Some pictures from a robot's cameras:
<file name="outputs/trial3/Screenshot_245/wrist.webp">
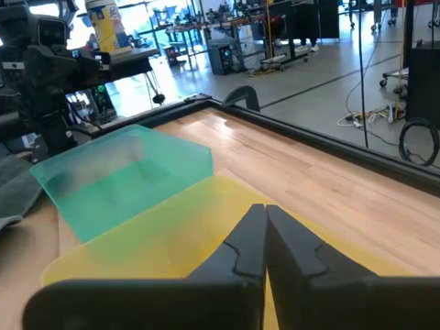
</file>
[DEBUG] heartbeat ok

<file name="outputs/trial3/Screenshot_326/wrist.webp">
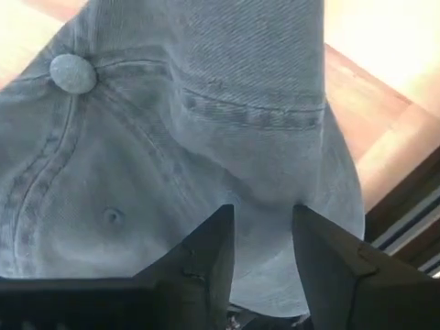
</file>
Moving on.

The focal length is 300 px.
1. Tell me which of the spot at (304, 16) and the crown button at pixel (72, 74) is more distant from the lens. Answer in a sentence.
The crown button at pixel (72, 74) is further.
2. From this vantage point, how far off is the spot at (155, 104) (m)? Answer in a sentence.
I'd estimate 0.122 m.
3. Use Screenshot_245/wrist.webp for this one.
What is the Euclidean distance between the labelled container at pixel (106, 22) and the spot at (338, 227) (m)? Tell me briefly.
~1.117 m
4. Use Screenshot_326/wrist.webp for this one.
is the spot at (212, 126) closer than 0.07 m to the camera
No.
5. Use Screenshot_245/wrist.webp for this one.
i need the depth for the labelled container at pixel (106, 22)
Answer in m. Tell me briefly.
1.099 m or so.
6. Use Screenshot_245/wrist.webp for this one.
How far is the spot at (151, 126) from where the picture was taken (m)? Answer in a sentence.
It's 0.739 m away.
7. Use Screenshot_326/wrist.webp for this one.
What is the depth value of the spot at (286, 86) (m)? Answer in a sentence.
It's about 0.098 m away.
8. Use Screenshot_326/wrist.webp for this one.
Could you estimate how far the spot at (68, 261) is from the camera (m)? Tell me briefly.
Around 0.123 m.
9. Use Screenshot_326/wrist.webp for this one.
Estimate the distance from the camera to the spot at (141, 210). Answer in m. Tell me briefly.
About 0.127 m.
